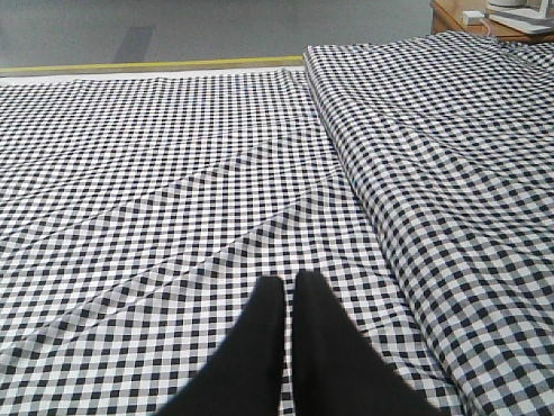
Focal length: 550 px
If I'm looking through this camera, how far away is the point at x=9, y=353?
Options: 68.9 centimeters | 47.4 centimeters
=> 68.9 centimeters
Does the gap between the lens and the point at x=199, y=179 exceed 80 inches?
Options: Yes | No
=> No
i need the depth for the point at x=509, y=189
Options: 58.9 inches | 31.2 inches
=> 31.2 inches
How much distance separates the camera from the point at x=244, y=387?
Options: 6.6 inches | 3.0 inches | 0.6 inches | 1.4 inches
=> 3.0 inches
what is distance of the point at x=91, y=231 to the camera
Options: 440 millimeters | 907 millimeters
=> 907 millimeters
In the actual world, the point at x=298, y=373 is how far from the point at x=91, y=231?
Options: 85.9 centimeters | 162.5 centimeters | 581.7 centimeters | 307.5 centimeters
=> 85.9 centimeters
